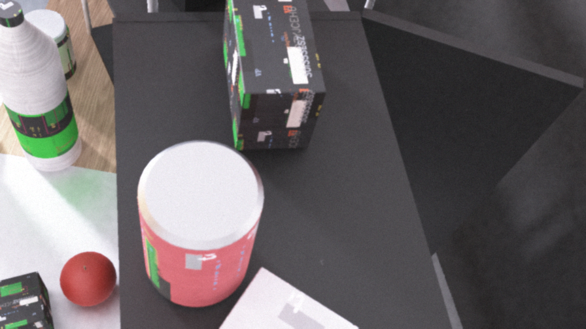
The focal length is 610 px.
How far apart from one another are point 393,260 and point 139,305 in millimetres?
194

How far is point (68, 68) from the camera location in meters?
1.040

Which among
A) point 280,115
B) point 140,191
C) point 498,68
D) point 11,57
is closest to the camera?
point 140,191

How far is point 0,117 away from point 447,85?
73.5 cm

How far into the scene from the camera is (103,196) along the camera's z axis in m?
0.963

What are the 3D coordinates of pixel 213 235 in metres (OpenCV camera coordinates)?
(-0.045, 0.040, 0.346)

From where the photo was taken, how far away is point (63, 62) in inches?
40.06

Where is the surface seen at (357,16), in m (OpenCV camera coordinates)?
(0.064, -0.148, 0.610)

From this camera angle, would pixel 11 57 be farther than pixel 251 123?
Yes

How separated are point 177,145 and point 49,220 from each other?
2.088 feet

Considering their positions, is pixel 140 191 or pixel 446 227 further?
pixel 446 227

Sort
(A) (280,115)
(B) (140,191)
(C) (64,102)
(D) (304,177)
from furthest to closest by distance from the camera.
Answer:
(C) (64,102) > (D) (304,177) > (A) (280,115) > (B) (140,191)

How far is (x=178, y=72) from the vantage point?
540 millimetres

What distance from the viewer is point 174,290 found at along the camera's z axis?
0.407m

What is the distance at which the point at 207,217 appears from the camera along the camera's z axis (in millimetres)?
351

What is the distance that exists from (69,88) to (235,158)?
2.550 ft

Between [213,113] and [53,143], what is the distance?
48.3 cm

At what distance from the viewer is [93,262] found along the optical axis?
836mm

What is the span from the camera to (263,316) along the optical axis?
0.410 m

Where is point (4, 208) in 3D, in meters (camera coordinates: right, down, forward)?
(-0.438, 0.067, 0.927)

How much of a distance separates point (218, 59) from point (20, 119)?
43.0 cm

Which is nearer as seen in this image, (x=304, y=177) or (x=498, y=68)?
(x=304, y=177)

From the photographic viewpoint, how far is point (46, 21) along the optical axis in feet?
3.230
